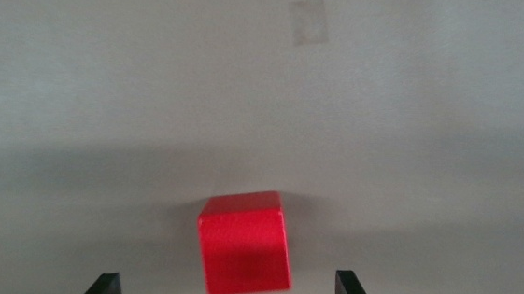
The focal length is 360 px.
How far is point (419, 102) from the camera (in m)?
0.243
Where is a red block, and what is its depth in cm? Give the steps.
Position in the image: (241, 226)
Endpoints: (238, 194), (248, 292)
Span in the image = √((248 - 238)² + (292 - 194)²) = 99 px
Real span ≈ 6.1 cm
Distance = focal length · real span / span in the image = 360 · 6.1 / 99 = 22.2 cm
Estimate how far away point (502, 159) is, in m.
0.246
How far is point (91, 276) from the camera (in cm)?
25.5
